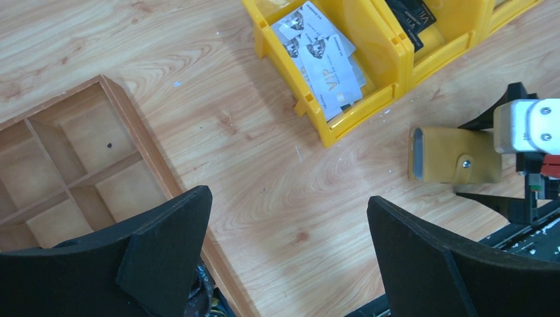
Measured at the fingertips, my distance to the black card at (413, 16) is 34.3 centimeters.
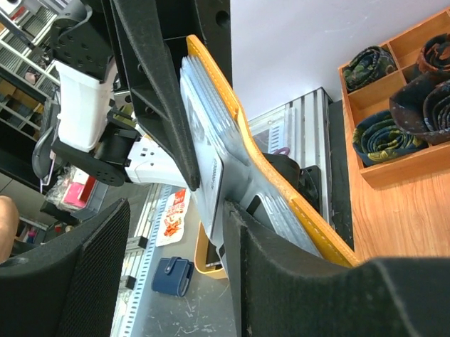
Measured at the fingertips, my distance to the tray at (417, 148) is 39.3 centimeters.
